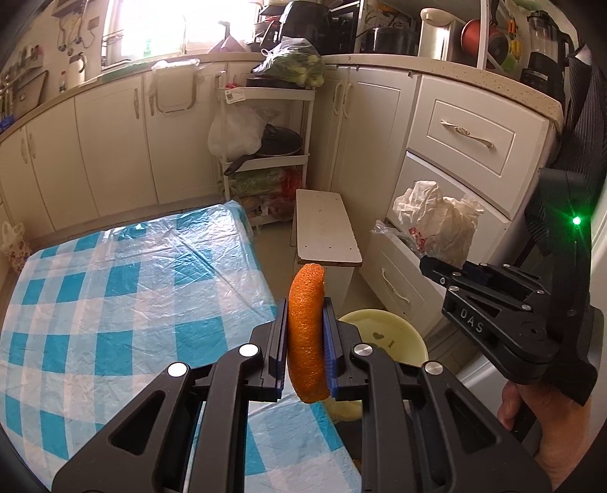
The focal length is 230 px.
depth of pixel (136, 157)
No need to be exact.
81 cm
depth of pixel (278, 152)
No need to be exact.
88 cm
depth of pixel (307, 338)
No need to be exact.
9 cm
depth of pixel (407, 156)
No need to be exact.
54 cm
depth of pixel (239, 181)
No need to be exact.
89 cm
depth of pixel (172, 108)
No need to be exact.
68 cm
